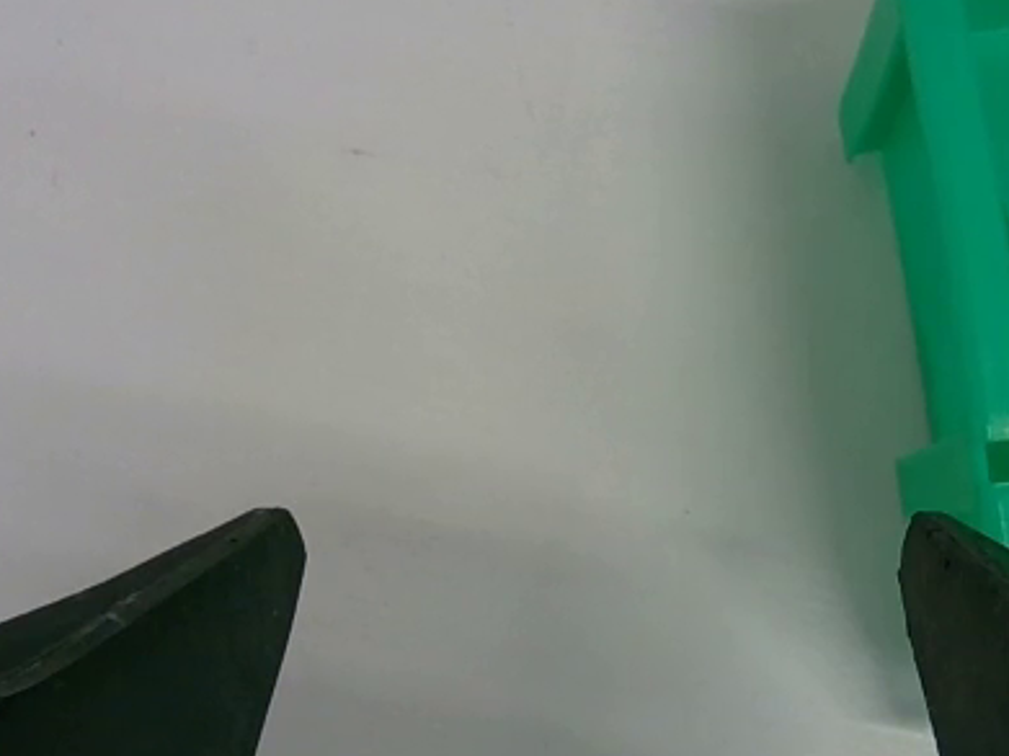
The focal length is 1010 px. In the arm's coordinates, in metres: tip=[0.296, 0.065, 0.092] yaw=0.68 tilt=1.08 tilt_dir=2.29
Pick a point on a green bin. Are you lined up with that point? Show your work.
Green bin: pixel (899, 47)
Spot straight below the gripper: (643, 564)
Offset right in the picture ≈ 0.054 m
Offset up in the picture ≈ 0.092 m
Picture right, in the arm's axes = (cos(yaw), sin(yaw)) = (cos(0.68), sin(0.68)) = (0.778, 0.629)
Picture up, in the arm's axes = (-sin(yaw), cos(yaw)) = (-0.629, 0.778)
Move = offset right · picture right + offset up · picture up = 0.054 · (0.778, 0.629) + 0.092 · (-0.629, 0.778) = (-0.016, 0.106) m
New position = tip + move = (0.296, 0.065) + (-0.016, 0.106) = (0.280, 0.171) m
Length of the move = √((-0.016)² + 0.106²) = 0.107 m
Lined up (within 0.02 m)? 0.107 ≥ 0.02, so no
